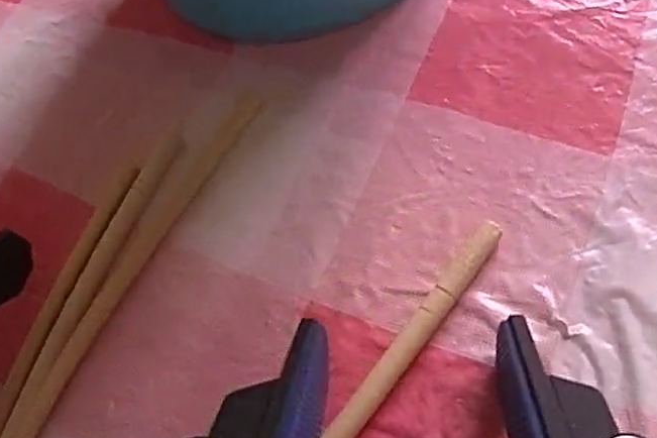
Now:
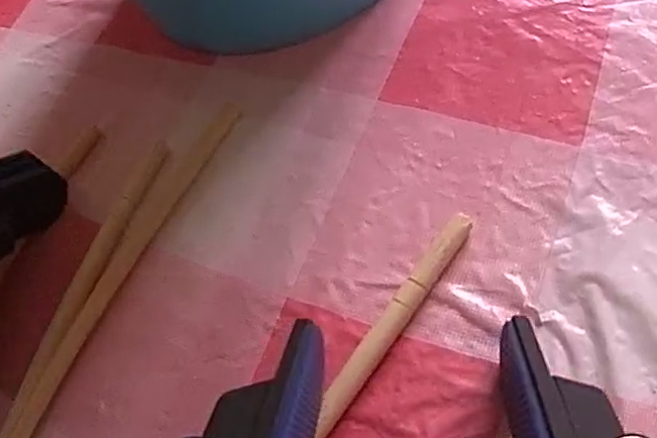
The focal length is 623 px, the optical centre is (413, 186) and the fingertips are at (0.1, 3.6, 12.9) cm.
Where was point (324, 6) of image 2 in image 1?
out of view
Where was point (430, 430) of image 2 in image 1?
out of view
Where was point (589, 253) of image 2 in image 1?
[618, 268]
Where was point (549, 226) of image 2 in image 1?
[579, 238]
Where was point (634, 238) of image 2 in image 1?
out of view
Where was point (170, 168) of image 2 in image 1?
[185, 159]
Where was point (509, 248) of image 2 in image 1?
[538, 259]
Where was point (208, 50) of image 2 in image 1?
[227, 37]
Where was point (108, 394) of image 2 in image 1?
[117, 393]
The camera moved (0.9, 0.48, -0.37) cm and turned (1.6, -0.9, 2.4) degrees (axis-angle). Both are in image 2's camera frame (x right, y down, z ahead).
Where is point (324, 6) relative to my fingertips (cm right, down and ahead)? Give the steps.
Match in image 1: out of view, so can't triangulate
Depth by eye ≈ 16.9 cm
Right of the camera ≈ -2.5 cm
Down from the camera ≈ -5.1 cm
From the fingertips = (right, down, depth) − fingertips = (-2.5, -5.1, 16.9) − (0.1, 3.6, 12.9) = (-2.6, -8.7, 4.0) cm
Between the fingers? no
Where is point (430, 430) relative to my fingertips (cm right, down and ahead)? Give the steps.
Match in image 1: out of view, so can't triangulate
Depth by eye ≈ 12.3 cm
Right of the camera ≈ 0.3 cm
Down from the camera ≈ 5.1 cm
From the fingertips = (right, down, depth) − fingertips = (0.3, 5.1, 12.3) − (0.1, 3.6, 12.9) = (0.2, 1.5, -0.6) cm
Between the fingers? maybe
